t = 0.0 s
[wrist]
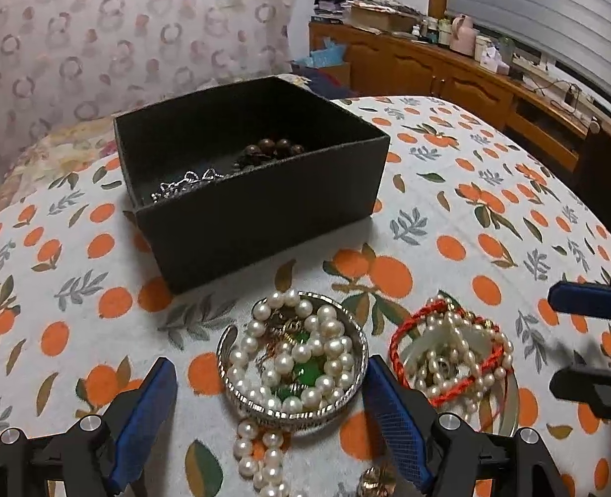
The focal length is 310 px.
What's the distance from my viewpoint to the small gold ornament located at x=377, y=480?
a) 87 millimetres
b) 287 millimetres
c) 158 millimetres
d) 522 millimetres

a

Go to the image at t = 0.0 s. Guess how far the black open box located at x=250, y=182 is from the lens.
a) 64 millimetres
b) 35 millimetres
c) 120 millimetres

c

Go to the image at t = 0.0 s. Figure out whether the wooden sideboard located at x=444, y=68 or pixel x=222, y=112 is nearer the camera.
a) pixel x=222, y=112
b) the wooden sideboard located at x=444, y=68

a

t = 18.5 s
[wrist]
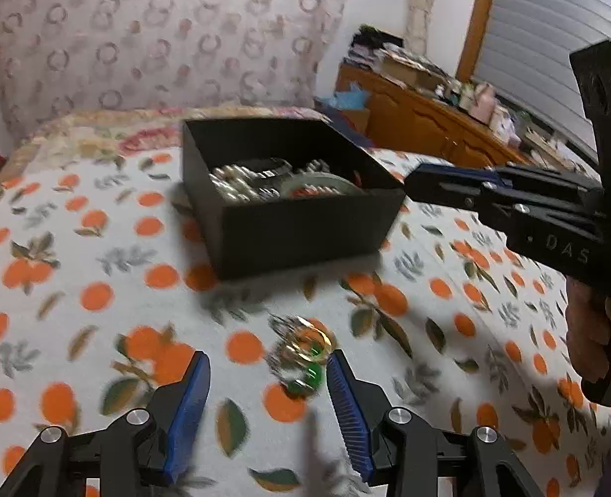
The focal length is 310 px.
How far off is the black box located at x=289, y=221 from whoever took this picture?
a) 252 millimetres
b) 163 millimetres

b

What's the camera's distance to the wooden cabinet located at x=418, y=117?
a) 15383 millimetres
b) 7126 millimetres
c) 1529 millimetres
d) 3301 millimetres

c

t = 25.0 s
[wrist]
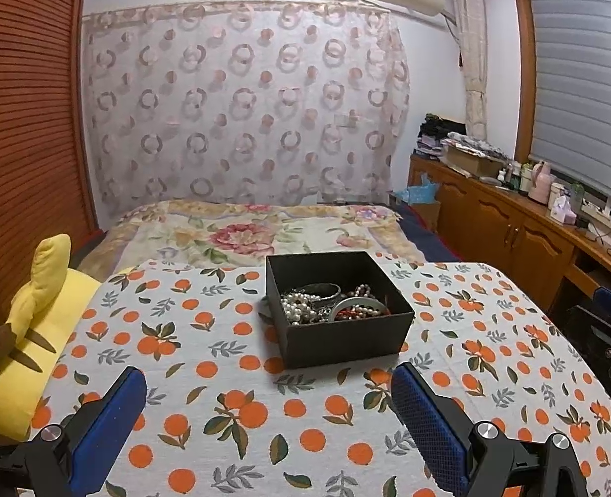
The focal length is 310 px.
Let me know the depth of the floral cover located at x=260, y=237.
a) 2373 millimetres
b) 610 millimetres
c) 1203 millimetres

c

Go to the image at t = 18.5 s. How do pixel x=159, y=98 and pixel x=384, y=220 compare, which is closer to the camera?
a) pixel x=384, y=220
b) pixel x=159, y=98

a

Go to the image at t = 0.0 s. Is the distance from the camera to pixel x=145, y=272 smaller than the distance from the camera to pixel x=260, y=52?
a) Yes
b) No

a

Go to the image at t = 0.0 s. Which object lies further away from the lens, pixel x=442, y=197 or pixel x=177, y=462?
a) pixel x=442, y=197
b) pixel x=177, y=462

a

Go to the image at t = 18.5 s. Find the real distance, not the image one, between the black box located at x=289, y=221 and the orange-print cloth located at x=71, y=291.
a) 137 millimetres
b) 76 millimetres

a

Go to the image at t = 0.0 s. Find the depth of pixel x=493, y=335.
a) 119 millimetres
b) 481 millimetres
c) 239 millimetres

a

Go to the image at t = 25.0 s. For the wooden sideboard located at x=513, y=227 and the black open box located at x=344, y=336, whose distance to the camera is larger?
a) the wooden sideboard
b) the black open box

a

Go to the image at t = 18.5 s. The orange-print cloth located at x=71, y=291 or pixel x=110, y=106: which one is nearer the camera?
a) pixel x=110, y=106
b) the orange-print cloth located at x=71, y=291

b

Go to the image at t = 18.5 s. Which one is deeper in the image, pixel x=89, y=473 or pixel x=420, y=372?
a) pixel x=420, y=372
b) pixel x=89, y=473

a

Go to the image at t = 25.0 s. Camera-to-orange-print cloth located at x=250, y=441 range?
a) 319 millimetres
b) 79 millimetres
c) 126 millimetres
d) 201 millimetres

d

